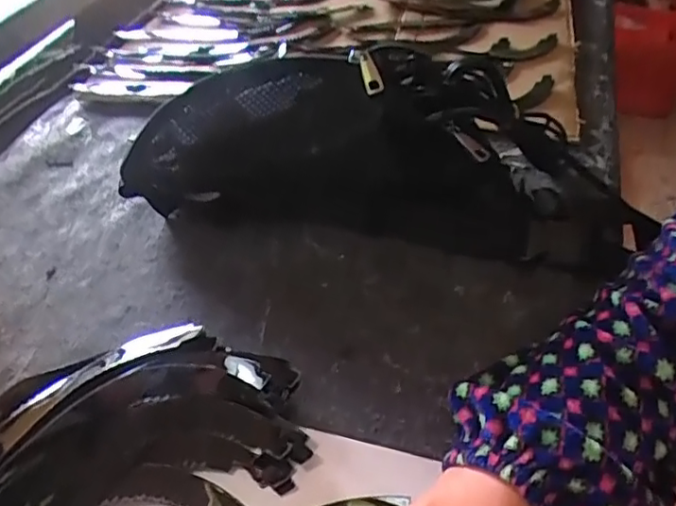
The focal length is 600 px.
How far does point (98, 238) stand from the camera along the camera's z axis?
1.542ft

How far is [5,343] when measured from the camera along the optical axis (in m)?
0.41

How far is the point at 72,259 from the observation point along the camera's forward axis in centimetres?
45.9

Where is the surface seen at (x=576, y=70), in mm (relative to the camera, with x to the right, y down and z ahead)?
(231, -178, 573)

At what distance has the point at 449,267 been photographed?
424 mm

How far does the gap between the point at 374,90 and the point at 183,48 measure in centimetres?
37.1

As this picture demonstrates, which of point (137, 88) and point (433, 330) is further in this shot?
point (137, 88)

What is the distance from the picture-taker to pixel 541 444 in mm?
266

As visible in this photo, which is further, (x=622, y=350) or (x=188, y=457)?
(x=188, y=457)

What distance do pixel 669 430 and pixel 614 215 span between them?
0.19m

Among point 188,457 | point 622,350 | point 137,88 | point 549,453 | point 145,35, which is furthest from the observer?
point 145,35

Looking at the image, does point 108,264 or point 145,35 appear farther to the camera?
point 145,35

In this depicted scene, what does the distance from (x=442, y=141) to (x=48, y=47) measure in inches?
22.29

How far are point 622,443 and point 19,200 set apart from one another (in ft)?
1.59

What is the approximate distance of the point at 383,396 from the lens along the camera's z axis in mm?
353

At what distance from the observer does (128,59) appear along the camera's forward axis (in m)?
0.68

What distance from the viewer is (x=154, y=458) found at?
1.056 ft

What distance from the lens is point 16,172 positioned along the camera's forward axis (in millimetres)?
552

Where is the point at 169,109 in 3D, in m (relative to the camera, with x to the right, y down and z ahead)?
(-0.136, -0.117, 0.503)

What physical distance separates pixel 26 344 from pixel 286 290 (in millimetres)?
169

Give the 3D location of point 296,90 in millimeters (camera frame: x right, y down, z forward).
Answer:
(-31, -122, 455)

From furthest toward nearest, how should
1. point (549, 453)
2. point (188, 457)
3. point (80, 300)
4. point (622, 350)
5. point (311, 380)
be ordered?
1. point (80, 300)
2. point (311, 380)
3. point (188, 457)
4. point (622, 350)
5. point (549, 453)

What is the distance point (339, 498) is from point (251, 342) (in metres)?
0.12
